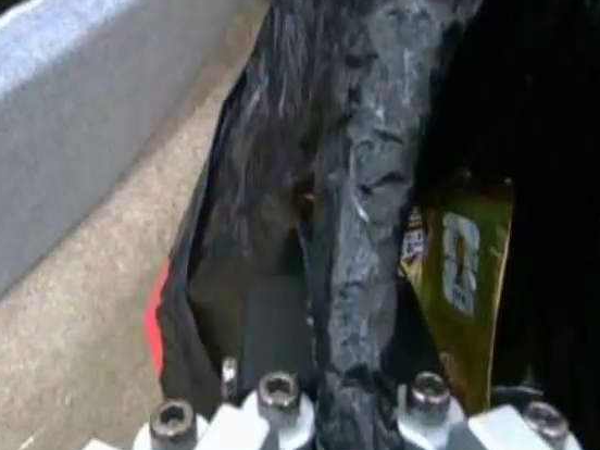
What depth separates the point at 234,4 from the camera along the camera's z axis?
2.279ft

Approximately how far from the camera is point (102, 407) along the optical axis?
452mm

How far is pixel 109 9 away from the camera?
45.4 centimetres

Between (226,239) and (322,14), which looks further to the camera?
(226,239)

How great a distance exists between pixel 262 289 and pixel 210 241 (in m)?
0.034

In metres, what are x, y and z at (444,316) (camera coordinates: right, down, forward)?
(0.059, 0.029, 0.221)

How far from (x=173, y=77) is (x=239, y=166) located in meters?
0.487

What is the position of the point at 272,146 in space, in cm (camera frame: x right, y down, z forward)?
(-0.7, -1.4, 12.7)

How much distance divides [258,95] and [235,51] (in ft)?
1.991

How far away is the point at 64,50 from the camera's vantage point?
42.1cm

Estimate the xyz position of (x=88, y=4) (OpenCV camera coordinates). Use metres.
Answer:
(-0.177, -0.138, 0.443)

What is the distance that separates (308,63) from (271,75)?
1.5 centimetres

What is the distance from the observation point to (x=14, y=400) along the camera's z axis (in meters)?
0.442

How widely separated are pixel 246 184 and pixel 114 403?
37.6cm

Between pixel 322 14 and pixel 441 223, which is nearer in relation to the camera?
pixel 322 14

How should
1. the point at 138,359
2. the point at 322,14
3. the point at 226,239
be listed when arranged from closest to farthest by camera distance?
the point at 322,14 < the point at 226,239 < the point at 138,359

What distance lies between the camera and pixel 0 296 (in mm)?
482

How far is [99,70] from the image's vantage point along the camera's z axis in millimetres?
465

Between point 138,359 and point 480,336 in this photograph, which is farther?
point 138,359

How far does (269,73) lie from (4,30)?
35.4cm

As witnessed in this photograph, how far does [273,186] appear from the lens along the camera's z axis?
0.125 metres

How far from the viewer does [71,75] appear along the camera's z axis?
17.19 inches

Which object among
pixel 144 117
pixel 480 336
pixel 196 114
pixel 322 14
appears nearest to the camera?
pixel 322 14
